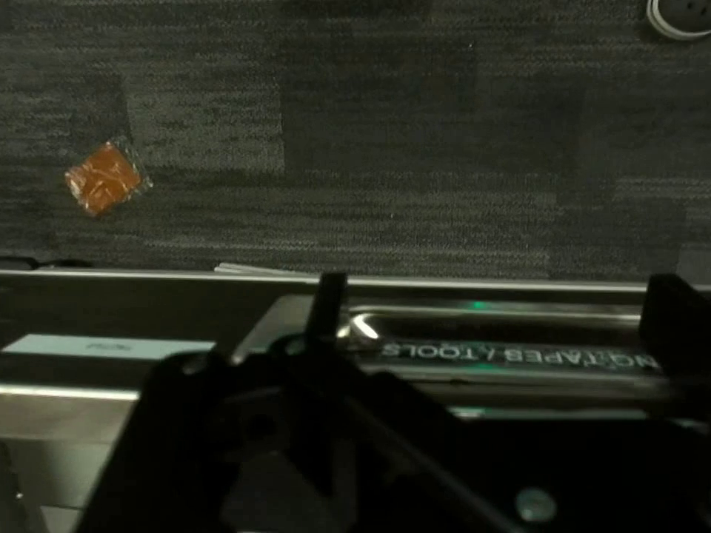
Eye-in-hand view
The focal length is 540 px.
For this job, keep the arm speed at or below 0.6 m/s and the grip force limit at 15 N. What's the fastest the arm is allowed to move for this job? 0.6 m/s
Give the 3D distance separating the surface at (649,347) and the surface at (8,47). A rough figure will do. Around 142 cm.
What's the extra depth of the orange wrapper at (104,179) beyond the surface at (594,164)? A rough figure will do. About 22 cm further away.
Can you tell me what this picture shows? A dark gripper hangs over the metal edge of what looks like a drawer or cabinet with a label mentioning tapes and tools, while an orange item in clear wrapping lies on the grey patterned carpet beyond.
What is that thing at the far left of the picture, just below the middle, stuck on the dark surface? A pale label strip
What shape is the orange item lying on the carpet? It is roughly square, with a bit of clear crinkly wrapping around it.
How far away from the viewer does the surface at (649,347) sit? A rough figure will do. It's about 15 cm away.
